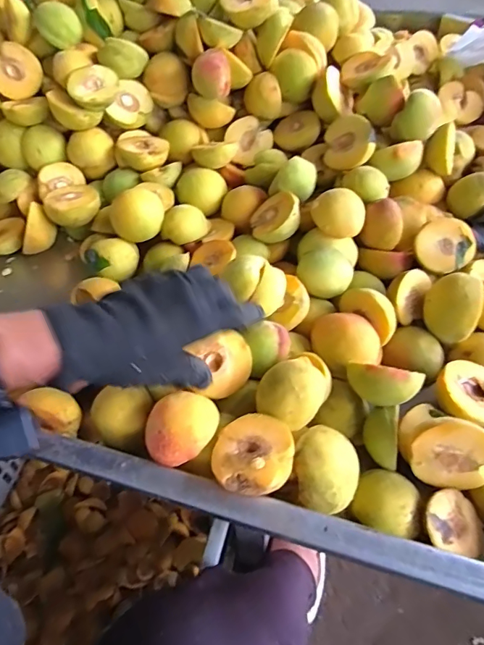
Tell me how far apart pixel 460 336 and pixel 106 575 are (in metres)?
0.500

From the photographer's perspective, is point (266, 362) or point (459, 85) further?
point (459, 85)

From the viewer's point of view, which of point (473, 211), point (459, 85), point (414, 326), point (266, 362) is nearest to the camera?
point (266, 362)

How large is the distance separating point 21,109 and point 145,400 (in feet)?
1.380

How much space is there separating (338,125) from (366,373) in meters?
0.321

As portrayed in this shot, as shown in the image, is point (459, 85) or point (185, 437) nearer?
point (185, 437)

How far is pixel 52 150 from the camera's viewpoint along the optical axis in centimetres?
56.5

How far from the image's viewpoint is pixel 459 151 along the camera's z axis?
562mm

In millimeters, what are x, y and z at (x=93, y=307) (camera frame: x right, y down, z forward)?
(-108, -11, 309)

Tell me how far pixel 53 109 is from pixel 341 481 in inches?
20.85

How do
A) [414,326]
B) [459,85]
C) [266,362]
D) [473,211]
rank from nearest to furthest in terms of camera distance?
[266,362]
[414,326]
[473,211]
[459,85]

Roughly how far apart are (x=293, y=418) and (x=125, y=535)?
1.170 feet

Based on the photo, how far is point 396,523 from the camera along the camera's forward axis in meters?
0.339

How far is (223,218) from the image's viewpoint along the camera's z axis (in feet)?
1.776

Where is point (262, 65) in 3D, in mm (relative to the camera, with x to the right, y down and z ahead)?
(27, -342, 573)

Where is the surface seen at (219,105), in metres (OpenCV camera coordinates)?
(-0.030, -0.285, 0.564)

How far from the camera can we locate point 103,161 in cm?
57.0

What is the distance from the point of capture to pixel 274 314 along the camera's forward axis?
0.445 m

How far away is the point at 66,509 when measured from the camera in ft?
1.938

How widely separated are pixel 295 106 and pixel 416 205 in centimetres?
23.8

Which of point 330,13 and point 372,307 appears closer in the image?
point 372,307

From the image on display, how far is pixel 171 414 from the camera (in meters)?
0.342

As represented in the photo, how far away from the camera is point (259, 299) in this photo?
0.406 meters
